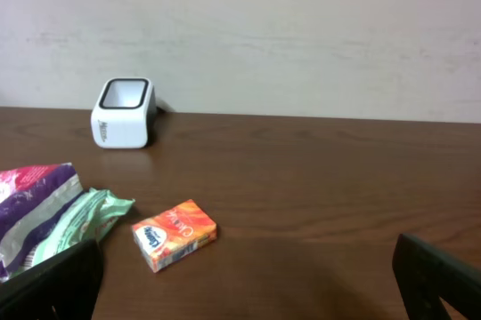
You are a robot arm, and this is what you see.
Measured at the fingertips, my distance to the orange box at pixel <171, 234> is 207 mm.
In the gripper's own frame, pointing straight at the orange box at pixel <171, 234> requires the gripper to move down.
